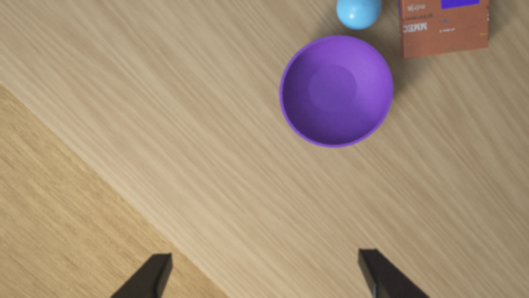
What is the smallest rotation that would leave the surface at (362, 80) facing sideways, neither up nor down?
65°
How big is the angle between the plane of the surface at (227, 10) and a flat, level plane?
0°
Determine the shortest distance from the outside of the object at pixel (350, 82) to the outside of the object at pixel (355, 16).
0.8 cm
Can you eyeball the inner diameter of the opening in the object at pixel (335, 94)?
10.1 cm
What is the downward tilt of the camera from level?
71°
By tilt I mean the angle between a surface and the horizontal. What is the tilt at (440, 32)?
0°
